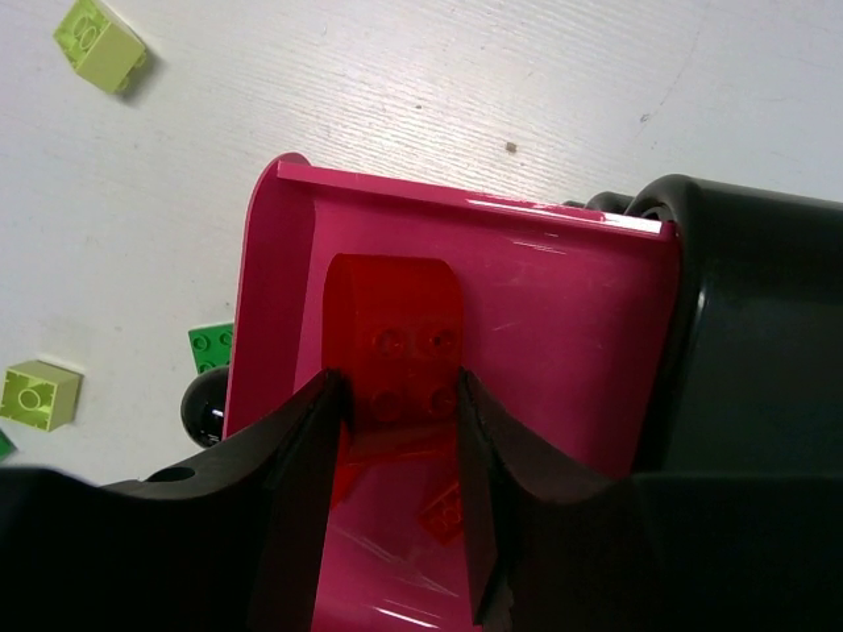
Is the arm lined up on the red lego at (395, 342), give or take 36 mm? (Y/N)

Y

